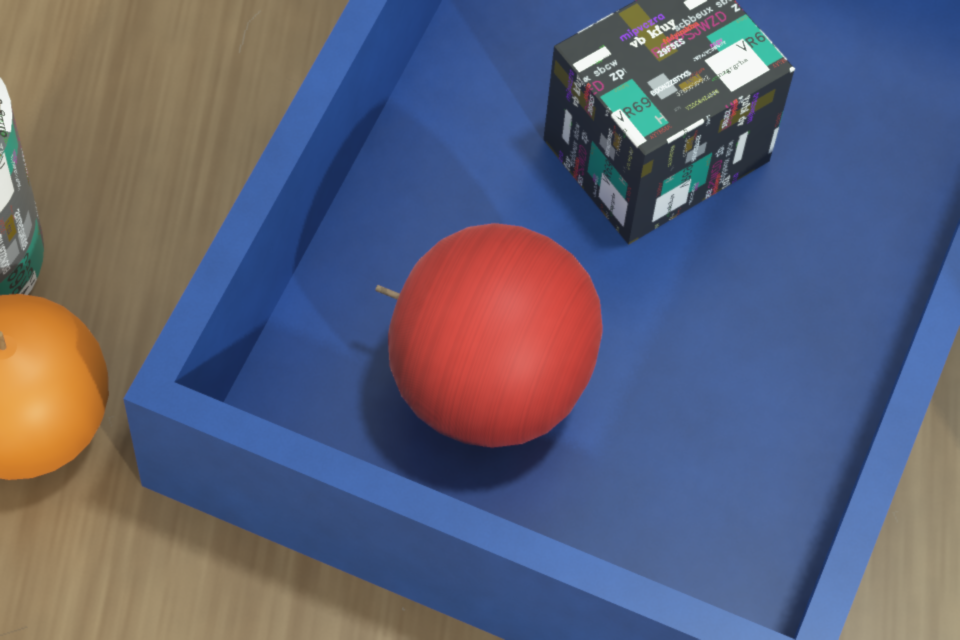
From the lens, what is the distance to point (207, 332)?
0.868 metres

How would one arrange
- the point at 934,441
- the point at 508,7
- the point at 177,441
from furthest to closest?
1. the point at 508,7
2. the point at 934,441
3. the point at 177,441

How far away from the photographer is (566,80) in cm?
93.5

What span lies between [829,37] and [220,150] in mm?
260

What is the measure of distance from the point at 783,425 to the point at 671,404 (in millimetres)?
44

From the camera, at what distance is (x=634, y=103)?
0.916m

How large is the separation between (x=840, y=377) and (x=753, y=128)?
103mm

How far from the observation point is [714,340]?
948 mm

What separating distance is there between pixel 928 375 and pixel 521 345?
146 millimetres

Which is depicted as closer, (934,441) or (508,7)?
(934,441)

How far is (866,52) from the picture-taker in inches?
39.97

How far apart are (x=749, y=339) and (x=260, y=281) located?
0.194 metres

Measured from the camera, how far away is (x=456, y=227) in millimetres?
968

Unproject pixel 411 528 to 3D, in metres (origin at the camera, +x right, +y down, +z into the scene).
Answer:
(-0.024, 0.072, 0.837)

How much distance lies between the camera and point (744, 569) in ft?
2.964

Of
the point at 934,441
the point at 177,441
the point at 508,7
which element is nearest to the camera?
the point at 177,441

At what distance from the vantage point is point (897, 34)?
102.0 centimetres

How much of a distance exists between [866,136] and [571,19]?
5.23 inches

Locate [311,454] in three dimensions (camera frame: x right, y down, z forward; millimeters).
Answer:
(-59, 47, 840)

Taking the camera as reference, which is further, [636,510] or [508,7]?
[508,7]

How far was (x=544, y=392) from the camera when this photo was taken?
0.868 metres

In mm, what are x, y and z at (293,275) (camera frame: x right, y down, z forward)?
(-74, -18, 955)
